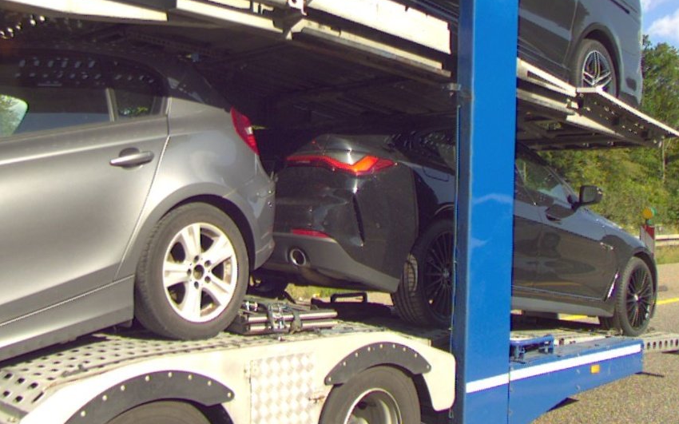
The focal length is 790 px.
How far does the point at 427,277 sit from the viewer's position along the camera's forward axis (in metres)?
4.81

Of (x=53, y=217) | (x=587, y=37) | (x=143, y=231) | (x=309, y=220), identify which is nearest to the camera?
(x=53, y=217)

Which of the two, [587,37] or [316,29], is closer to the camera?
[316,29]

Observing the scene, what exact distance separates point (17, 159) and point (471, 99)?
2.63 m

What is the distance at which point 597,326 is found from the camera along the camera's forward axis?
6576mm

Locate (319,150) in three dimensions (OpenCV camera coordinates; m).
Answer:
(-0.13, -0.35, 4.70)

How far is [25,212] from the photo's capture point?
290 cm

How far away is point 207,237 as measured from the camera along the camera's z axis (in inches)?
142

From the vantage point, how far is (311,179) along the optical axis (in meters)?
4.63

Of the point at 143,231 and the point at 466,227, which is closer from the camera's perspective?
the point at 143,231

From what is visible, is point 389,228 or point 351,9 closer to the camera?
point 351,9

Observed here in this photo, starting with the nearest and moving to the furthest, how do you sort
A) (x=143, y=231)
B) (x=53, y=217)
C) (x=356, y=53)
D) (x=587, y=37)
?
(x=53, y=217), (x=143, y=231), (x=356, y=53), (x=587, y=37)

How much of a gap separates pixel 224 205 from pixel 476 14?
70.8 inches

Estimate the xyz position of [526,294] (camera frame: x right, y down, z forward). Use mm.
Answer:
(1044, 449, 4758)

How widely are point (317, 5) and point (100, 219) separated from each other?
4.36ft

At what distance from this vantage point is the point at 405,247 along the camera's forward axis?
4.65 meters

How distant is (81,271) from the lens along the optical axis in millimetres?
3090

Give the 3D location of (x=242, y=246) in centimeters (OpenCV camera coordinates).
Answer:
(-46, 16, 373)

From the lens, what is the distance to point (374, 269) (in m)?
4.60

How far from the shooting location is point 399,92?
634 cm

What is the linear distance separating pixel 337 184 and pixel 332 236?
284 mm

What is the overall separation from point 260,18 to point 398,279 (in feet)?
6.14

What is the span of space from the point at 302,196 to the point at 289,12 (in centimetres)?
126
